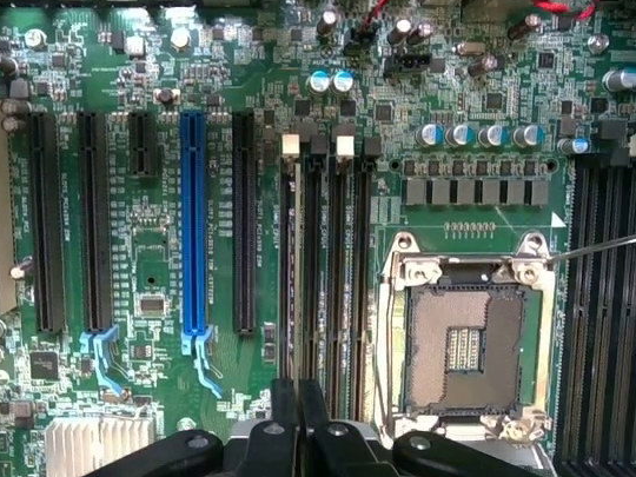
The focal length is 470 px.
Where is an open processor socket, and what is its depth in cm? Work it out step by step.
Location: (466, 343)
Endpoints: (374, 337), (550, 338)
Span in pixels = √((550 − 374)² + (338 − 337)²) = 176 px
True span ≈ 7.9 cm
Depth = focal length × true span ÷ span in pixels = 470 × 7.9 ÷ 176 = 21.1 cm
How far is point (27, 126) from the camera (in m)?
0.184
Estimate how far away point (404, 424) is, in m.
0.203
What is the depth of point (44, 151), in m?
0.184
